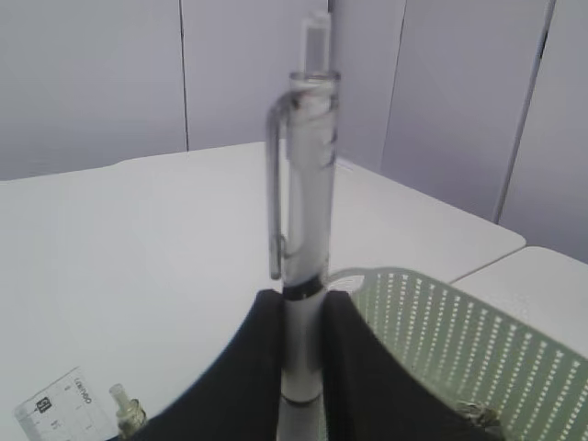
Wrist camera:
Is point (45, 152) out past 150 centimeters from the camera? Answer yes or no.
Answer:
no
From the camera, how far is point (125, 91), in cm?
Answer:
84.0
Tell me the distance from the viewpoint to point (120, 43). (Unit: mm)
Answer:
805
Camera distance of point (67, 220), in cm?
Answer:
63.0
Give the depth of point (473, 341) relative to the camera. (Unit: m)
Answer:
0.356
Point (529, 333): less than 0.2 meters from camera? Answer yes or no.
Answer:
no
